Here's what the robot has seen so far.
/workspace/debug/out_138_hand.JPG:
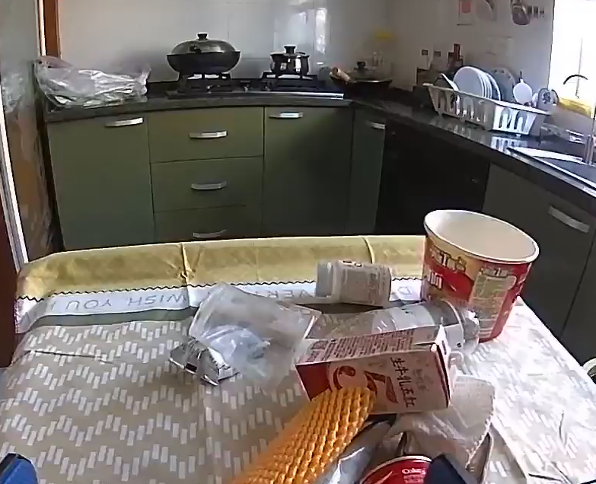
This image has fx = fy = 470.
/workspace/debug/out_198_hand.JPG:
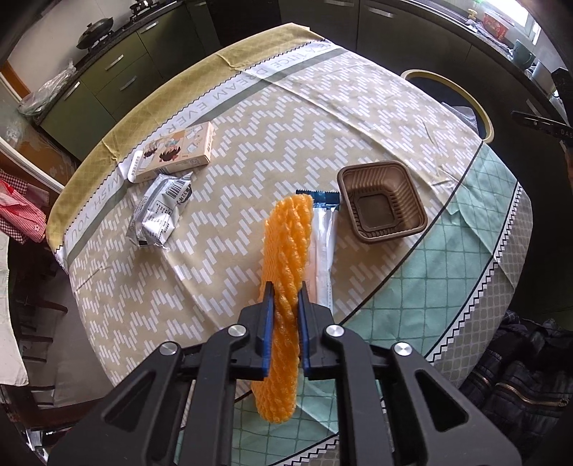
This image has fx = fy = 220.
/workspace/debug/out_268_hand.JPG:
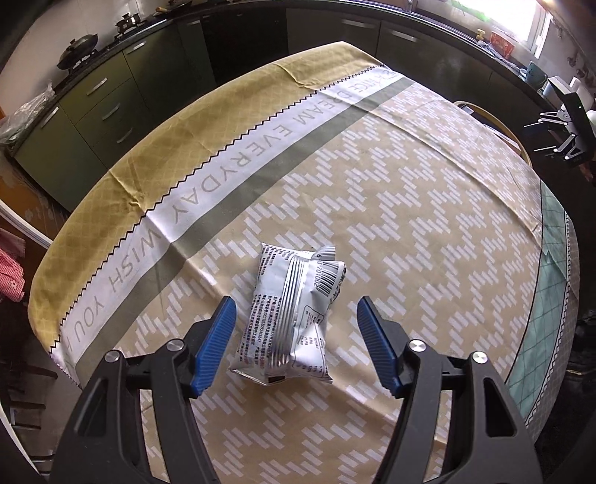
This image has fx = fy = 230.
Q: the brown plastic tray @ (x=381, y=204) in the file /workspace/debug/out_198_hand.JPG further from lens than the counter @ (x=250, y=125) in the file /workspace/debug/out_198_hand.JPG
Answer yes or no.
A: No.
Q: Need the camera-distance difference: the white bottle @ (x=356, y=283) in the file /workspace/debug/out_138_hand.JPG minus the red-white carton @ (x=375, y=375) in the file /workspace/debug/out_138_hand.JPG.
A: 0.185 meters.
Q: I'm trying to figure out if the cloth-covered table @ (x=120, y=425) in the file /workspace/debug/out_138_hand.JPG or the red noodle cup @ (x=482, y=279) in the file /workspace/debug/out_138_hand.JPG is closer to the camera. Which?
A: The cloth-covered table.
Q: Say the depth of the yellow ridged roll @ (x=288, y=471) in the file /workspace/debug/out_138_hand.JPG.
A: 0.248 meters.
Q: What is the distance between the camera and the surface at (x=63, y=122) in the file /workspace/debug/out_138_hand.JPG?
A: 1.620 meters.
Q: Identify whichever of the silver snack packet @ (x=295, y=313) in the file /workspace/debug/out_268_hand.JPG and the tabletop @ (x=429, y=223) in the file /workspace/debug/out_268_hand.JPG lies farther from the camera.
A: The tabletop.
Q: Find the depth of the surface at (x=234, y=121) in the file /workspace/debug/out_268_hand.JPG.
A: 0.216 meters.
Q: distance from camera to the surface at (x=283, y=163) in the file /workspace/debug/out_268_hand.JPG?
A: 0.192 meters.
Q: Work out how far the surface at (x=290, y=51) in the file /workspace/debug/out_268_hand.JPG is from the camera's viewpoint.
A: 0.748 meters.
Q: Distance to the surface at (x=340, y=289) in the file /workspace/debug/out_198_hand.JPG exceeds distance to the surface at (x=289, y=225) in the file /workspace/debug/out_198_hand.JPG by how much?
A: 0.049 meters.
